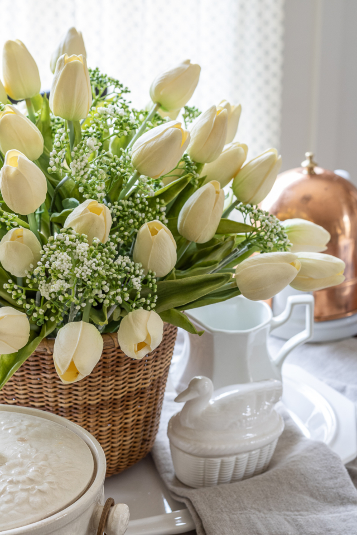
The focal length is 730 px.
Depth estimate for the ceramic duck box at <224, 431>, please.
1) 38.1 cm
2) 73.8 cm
2
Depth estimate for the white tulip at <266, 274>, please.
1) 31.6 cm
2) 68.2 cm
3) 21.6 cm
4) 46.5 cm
2
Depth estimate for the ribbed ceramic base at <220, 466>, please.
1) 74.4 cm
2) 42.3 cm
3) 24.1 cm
1
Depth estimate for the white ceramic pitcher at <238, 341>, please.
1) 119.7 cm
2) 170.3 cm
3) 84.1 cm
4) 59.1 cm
3
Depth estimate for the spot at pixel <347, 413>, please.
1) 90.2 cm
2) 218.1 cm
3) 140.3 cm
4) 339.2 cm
1
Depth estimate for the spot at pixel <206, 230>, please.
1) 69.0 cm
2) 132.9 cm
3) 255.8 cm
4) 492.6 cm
1
